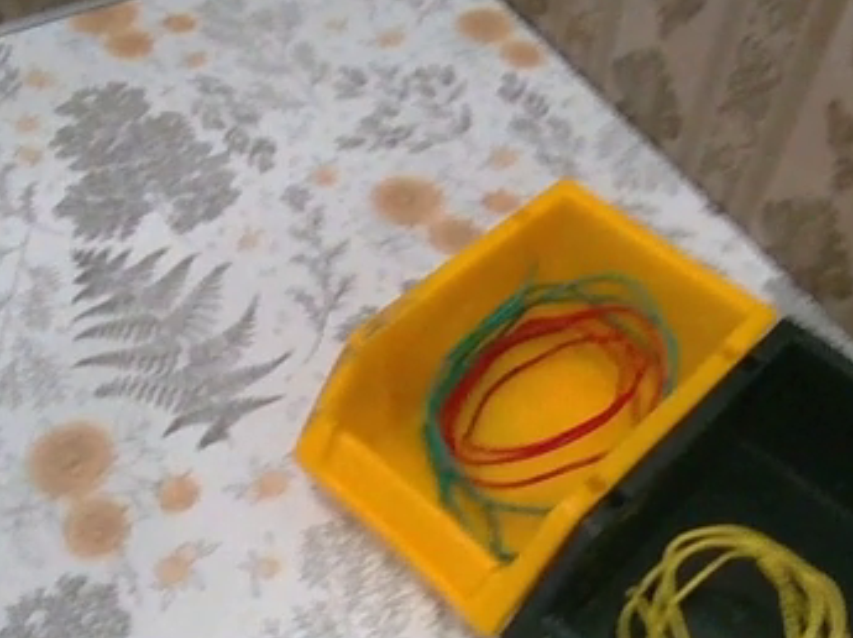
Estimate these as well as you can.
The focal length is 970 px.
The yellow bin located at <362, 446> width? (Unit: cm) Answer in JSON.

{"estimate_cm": 12.0}

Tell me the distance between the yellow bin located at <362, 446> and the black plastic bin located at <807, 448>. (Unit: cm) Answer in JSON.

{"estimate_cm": 20.2}

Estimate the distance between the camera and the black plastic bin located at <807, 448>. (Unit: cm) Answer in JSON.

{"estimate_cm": 43.6}

